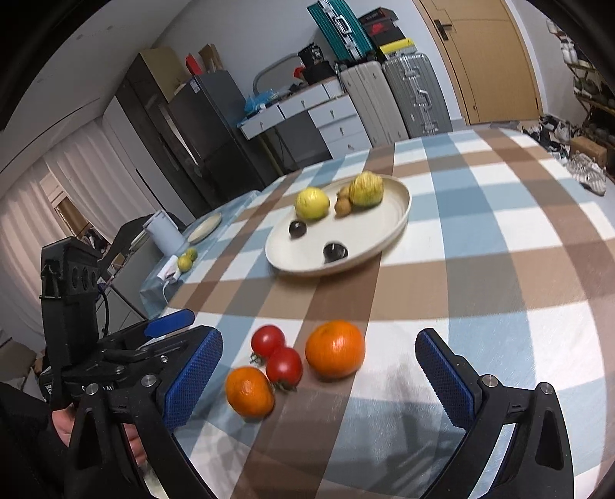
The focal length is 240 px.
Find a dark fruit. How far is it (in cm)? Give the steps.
Pixel: (334, 251)
Opposite edges: (323, 254), (346, 248)
Apparent span = √((346 - 323)² + (254 - 248)²) = 24 px
Real span ≈ 2.6 cm
Distance = focal length · real span / apparent span = 240 · 2.6 / 24 = 26.0 cm
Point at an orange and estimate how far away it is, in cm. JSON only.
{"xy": [336, 345], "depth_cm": 14.9}
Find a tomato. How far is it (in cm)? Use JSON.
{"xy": [285, 368], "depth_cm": 16.5}
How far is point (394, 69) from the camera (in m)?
1.141
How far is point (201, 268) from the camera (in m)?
0.453
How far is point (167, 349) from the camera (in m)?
0.121
